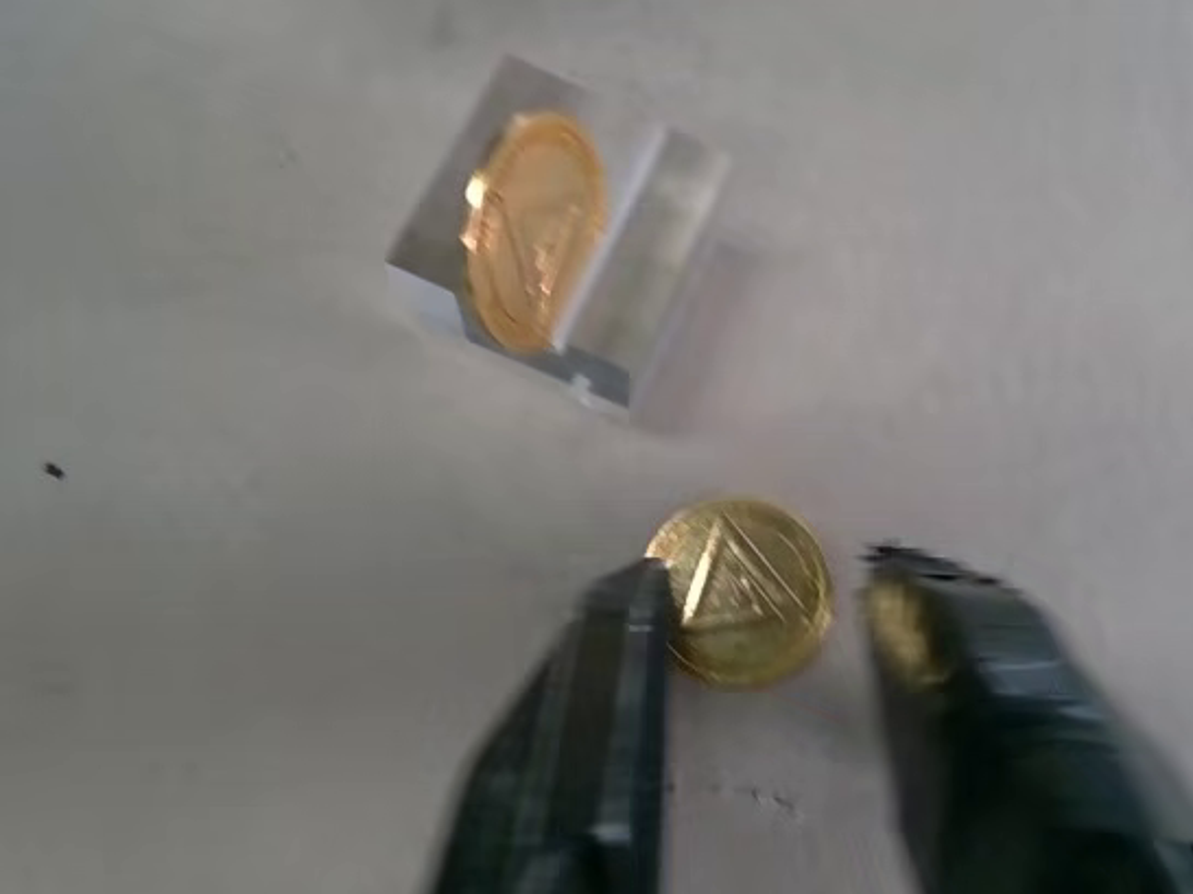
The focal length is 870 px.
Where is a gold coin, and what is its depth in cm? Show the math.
Pixel: (750, 578)
Edges: (722, 502), (767, 680)
Apparent span = √((767 − 722)² + (680 − 502)²) = 184 px
True span ≈ 2.1 cm
Distance from the camera = focal length × true span / apparent span = 870 × 2.1 / 184 = 9.9 cm
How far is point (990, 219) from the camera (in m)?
0.120
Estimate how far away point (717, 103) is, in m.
0.120
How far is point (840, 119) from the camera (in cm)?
12.1
